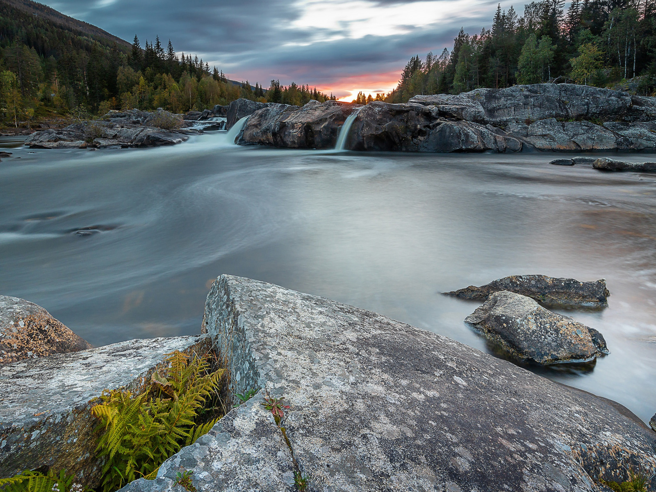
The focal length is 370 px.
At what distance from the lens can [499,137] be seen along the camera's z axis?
2987 cm

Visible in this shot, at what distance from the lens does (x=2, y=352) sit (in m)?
2.49

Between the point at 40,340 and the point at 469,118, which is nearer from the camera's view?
the point at 40,340

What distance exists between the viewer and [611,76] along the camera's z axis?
60.5 metres

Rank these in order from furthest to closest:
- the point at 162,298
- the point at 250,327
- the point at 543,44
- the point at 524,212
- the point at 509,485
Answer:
the point at 543,44 > the point at 524,212 > the point at 162,298 > the point at 250,327 > the point at 509,485

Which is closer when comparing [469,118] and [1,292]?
[1,292]

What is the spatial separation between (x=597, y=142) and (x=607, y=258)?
30799 mm

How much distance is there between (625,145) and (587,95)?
5.79m

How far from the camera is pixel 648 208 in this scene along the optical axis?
11.2m

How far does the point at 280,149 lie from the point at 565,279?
2627 centimetres

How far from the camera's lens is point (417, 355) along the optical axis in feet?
8.10

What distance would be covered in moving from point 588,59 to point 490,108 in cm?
3676

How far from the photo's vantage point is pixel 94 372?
6.71 feet

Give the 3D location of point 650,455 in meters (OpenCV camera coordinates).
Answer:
(1.93, 1.25, 2.29)

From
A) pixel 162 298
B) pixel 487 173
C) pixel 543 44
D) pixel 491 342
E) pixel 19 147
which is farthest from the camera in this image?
pixel 543 44

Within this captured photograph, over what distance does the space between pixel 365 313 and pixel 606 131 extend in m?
37.7

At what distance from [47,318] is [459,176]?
18040 millimetres

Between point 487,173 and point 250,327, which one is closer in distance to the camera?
point 250,327

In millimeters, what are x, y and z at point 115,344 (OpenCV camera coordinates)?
(-1580, 728, 2682)

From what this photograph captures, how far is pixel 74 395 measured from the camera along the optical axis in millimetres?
1719

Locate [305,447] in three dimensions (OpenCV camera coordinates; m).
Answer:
(-0.09, 0.83, 1.52)

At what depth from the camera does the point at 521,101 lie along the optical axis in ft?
113

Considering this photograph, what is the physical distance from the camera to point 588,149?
104ft
